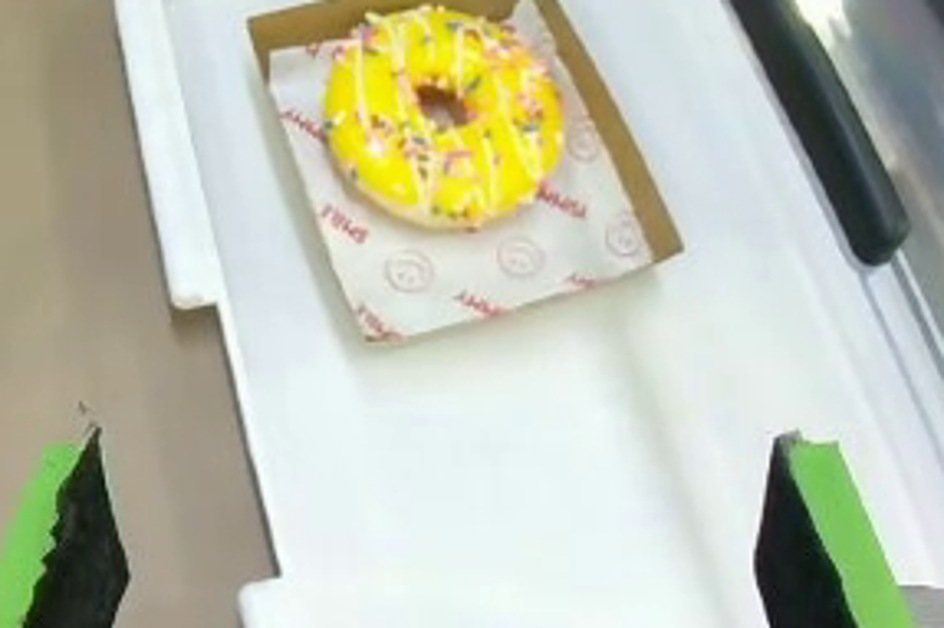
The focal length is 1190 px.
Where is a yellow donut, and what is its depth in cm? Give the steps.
Position in the image: (465, 169)
Edge pixels: (323, 118), (560, 118)
Size in the image = 560 − 323 = 237 px
Physical size ≈ 9.2 cm
Distance = focal length × physical size / size in the image = 1190 × 9.2 / 237 = 46.2 cm
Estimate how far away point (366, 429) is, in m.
0.404
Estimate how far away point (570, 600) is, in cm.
38.2
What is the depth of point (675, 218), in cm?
47.5
